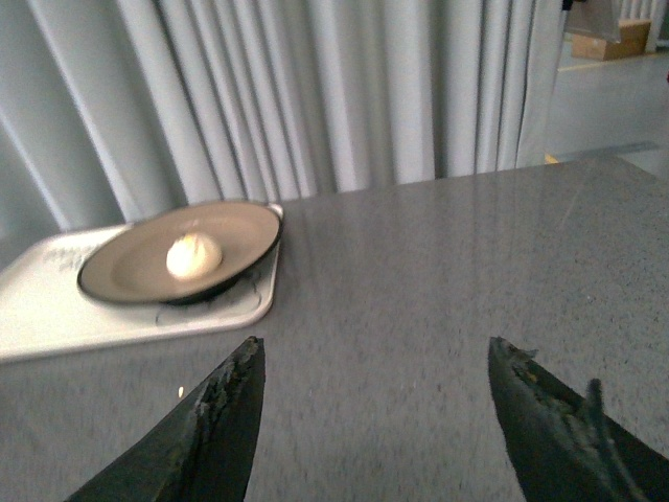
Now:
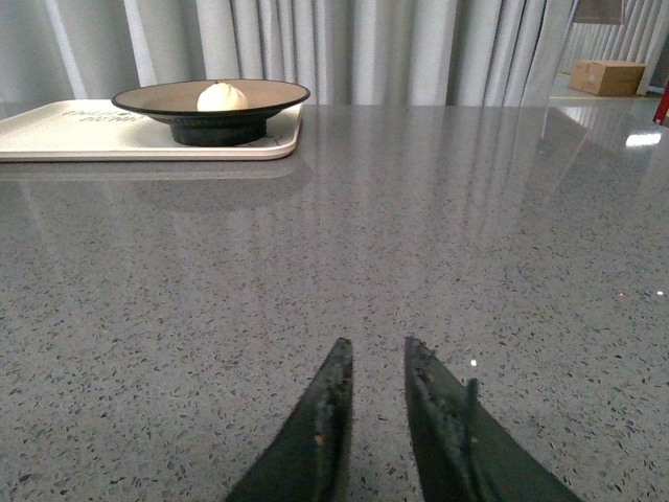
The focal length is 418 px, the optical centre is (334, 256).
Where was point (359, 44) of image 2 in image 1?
[333, 131]
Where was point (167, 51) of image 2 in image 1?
[140, 171]
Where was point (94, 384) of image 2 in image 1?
out of view
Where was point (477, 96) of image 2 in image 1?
[467, 163]
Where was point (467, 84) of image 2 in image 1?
[455, 152]
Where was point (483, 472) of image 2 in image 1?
on the gripper
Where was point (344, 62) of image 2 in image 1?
[321, 150]
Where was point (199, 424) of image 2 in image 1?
out of view
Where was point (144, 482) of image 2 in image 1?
out of view
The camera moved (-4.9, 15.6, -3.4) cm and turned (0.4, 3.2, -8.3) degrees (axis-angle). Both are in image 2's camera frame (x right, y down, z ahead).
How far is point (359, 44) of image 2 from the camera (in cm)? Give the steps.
In image 1: (333, 131)
Lens distortion: small
Without the rotation = (333, 131) rotated by (-0.4, -3.2, 8.3) degrees = (328, 134)
Parallax in y = 134 - 44 = 90 px
Pixels from centre = 134 - 256 = -122 px
Depth = (focal length * move down - pixels from centre * move ahead) / parallax = (418 * 15.6 - (-122) * (-3.4)) / 90 = (6520.8 - 414.8) / 90 = 6106 / 90 = 67.8 cm
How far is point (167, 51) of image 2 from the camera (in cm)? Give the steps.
In image 1: (140, 171)
Lens distortion: small
Without the rotation = (140, 171) rotated by (-0.4, -3.2, 8.3) degrees = (126, 142)
Parallax in y = 142 - 51 = 91 px
Pixels from centre = 142 - 256 = -114 px
Depth = (focal length * move down - pixels from centre * move ahead) / parallax = (418 * 15.6 - (-114) * (-3.4)) / 91 = (6520.8 - 387.6) / 91 = 6133.2 / 91 = 67.4 cm
